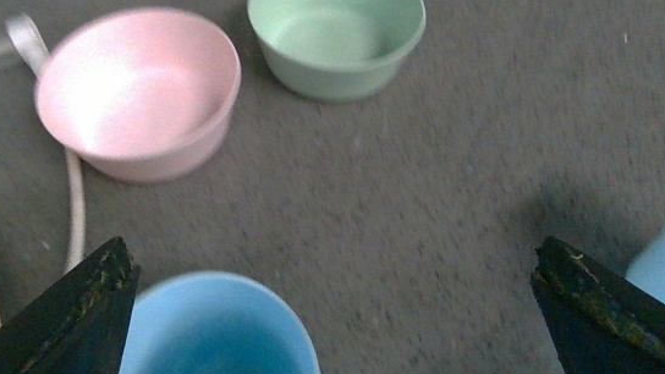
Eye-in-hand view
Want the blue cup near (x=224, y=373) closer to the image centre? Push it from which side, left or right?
Left
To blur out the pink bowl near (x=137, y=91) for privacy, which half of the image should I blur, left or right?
Left
